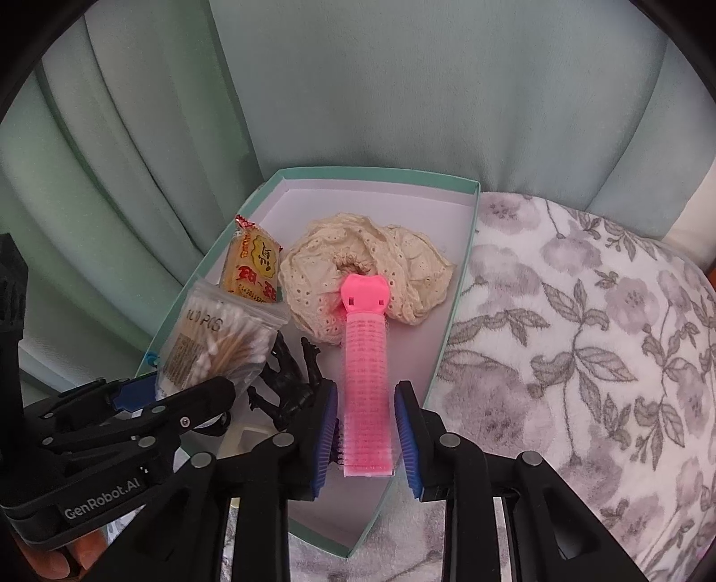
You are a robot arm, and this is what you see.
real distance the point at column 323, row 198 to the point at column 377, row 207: 6.7 centimeters
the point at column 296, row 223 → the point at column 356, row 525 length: 27.1 centimeters
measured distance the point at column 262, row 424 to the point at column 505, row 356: 17.3 centimeters
